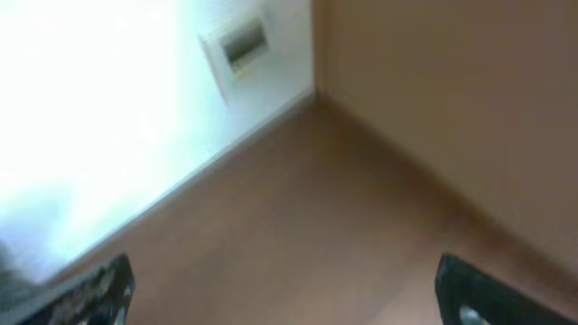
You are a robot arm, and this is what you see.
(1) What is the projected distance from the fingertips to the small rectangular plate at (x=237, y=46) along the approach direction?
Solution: 433 mm more.
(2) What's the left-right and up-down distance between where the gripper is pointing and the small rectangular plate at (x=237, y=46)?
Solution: Just 83 mm left and 44 mm up.
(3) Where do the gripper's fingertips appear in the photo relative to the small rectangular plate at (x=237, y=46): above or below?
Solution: The gripper's fingertips appear below the small rectangular plate at (x=237, y=46) in the photo.
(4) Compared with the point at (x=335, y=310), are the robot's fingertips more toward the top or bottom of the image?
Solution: The robot's fingertips are closer to the top edge than the point at (x=335, y=310).
